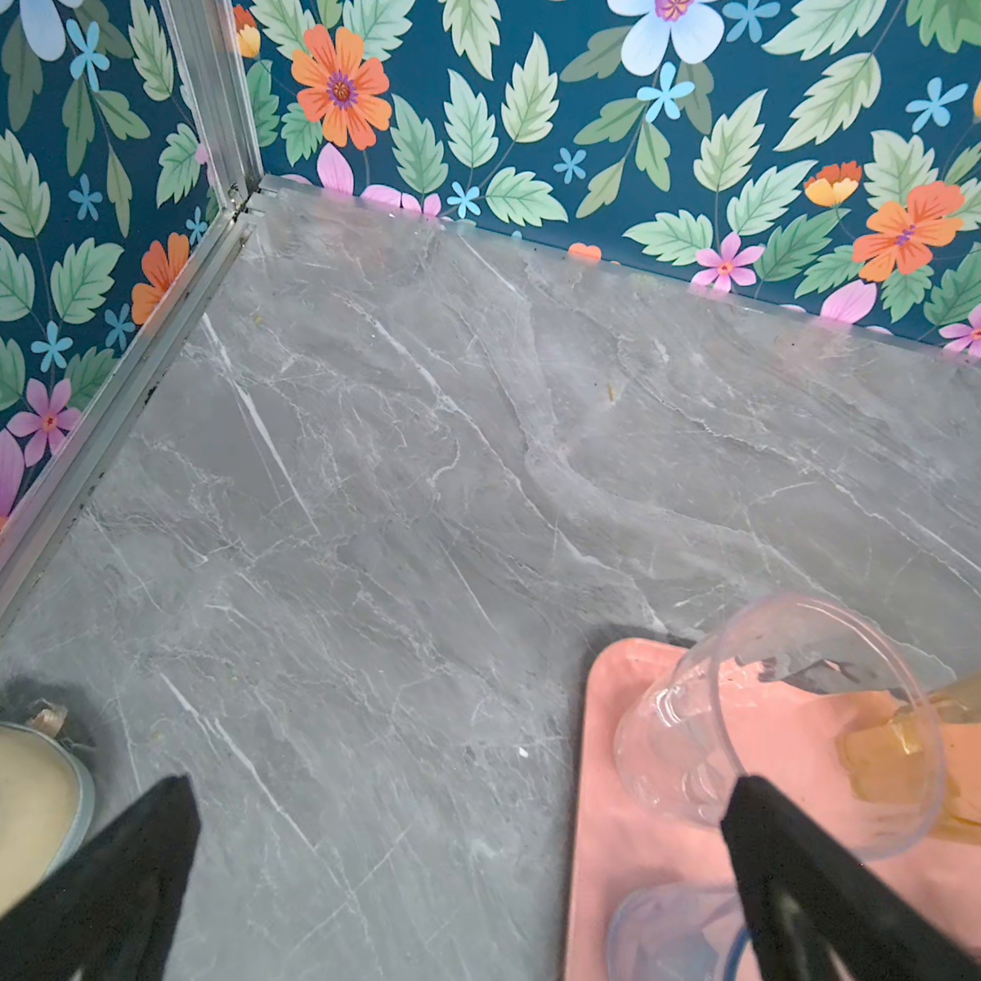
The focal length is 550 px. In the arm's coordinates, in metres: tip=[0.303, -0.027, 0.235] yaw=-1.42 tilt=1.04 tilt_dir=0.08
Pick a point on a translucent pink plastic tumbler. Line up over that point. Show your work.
Translucent pink plastic tumbler: pixel (801, 638)
Where the gripper would land: (419, 845)
Error right in the image ≈ 0.153 m
Error up in the image ≈ 0.067 m
Image right, in the arm's axes = (cos(yaw), sin(yaw)) = (cos(-1.42), sin(-1.42)) = (0.150, -0.989)
Image up, in the arm's axes = (-sin(yaw), cos(yaw)) = (0.989, 0.150)
Move = error right × image right + error up × image up = 0.153 × (0.150, -0.989) + 0.067 × (0.989, 0.150) = (0.089, -0.141) m
Target = tip + move = (0.303, -0.027) + (0.089, -0.141) = (0.392, -0.168) m
Length of the move = √(0.089² + (-0.141)²) = 0.167 m
Lined up before moving (within 0.02 m)? 0.167 ≥ 0.02, so no
